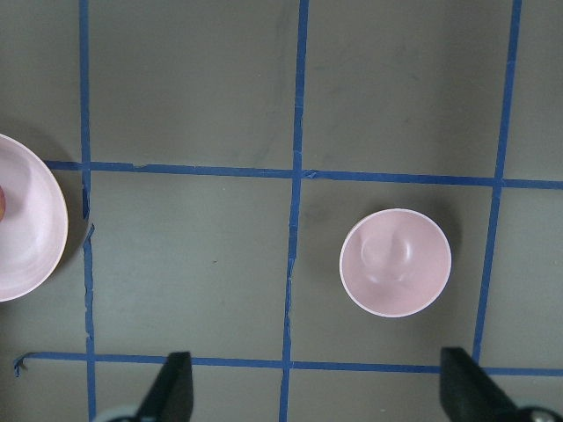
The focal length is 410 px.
Planning a pinch grasp on the bowl at x=396, y=254: how wide is it in inches?
Answer:
Roughly 4.8 inches
Along the viewing direction, how far away is the bowl at x=396, y=254 in inches?
Answer:
Roughly 19.5 inches
